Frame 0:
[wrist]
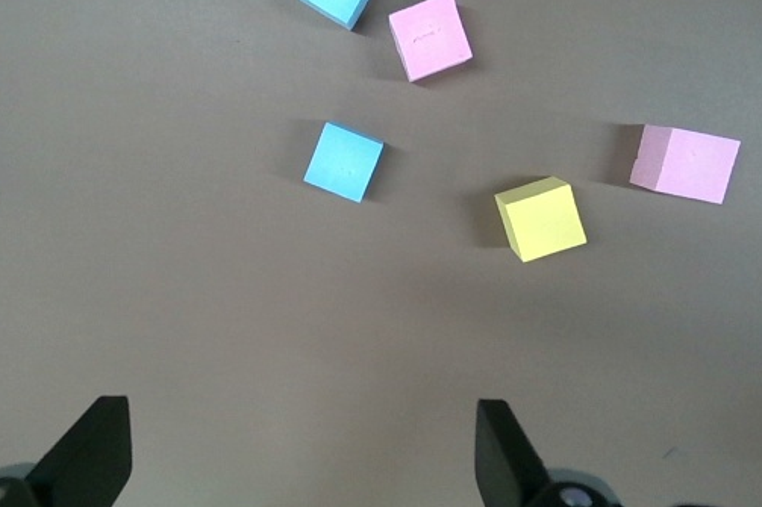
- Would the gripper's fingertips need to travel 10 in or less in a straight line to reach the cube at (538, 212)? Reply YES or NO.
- NO
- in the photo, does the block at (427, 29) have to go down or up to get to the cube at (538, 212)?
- down
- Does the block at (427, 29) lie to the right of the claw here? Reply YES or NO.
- YES
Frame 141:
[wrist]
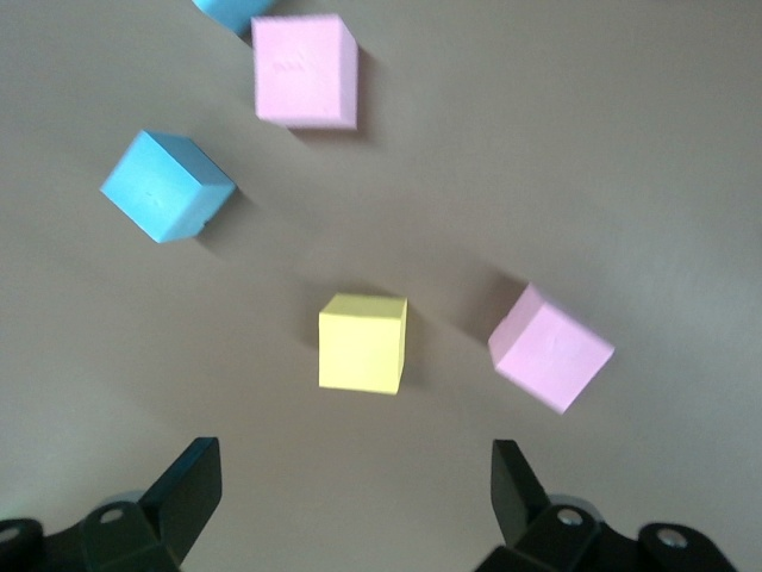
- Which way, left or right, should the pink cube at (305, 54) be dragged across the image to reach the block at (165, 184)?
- left
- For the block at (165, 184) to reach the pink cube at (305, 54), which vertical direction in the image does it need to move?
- up
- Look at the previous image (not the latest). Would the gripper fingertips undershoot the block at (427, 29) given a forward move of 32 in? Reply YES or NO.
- NO
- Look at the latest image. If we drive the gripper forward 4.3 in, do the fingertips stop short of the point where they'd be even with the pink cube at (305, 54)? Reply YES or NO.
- YES
